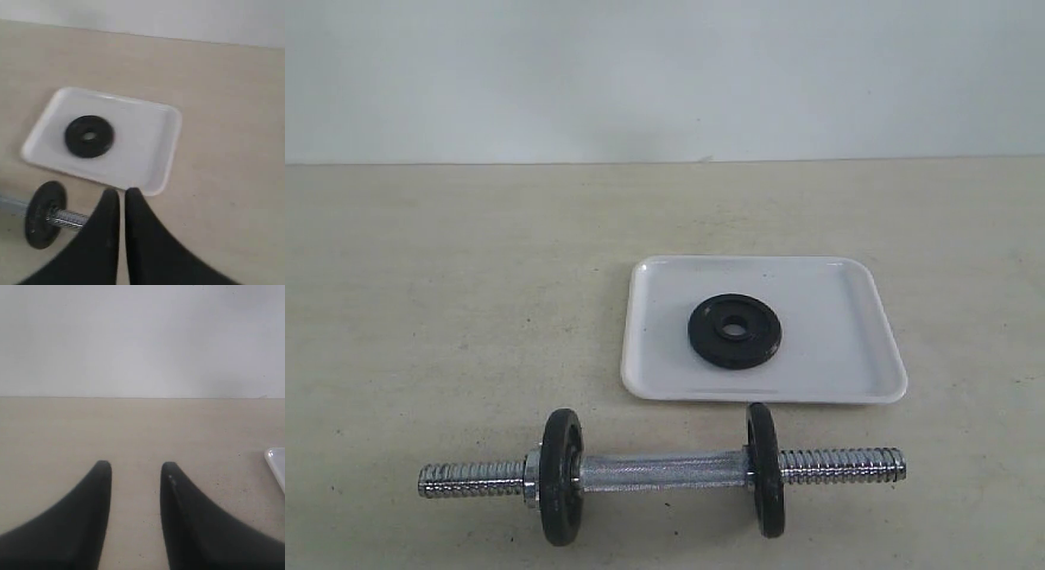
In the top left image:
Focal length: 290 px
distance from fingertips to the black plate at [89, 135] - 17 inches
